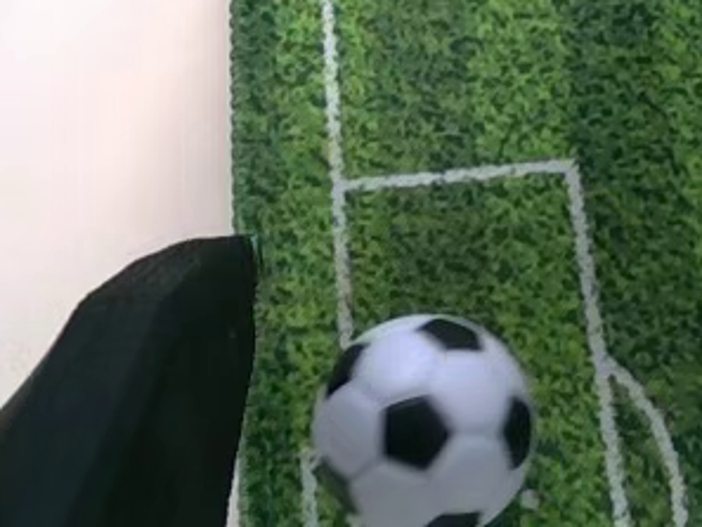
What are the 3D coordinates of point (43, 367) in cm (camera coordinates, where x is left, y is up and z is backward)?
(2.3, -0.8, -7.5)

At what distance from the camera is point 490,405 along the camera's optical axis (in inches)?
3.89

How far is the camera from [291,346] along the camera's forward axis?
0.117 m

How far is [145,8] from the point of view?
137mm

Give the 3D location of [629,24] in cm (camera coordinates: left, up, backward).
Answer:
(-3.8, 3.3, -12.3)

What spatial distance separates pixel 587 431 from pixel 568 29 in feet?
0.177

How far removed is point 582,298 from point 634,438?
1.8cm

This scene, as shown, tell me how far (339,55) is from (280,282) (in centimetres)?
3.2

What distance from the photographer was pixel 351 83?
0.125 meters

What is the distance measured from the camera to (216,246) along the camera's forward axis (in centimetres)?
9.6

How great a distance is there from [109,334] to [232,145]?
54 millimetres

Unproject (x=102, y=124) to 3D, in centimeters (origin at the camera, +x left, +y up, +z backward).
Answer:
(3.4, 1.9, -13.3)

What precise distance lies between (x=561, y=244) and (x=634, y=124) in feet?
0.064

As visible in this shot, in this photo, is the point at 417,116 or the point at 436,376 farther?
the point at 417,116

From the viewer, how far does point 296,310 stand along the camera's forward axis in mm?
119

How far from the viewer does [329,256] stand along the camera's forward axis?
4.72 inches

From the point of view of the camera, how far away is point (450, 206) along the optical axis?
0.393ft

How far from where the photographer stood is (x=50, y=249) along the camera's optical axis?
12.8 centimetres

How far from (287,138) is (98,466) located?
67mm

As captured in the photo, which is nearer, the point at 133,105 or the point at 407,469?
the point at 407,469
